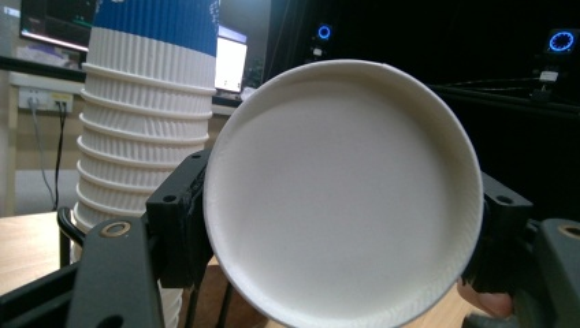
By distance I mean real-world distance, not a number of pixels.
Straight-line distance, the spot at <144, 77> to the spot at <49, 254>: 12 inches.
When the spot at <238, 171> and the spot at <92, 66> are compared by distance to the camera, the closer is the spot at <238, 171>.
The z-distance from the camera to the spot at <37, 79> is 45 inches.
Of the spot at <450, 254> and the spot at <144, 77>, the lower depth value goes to the spot at <450, 254>.
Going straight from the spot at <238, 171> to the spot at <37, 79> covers 58 inches.
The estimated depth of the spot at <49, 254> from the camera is 13 inches.
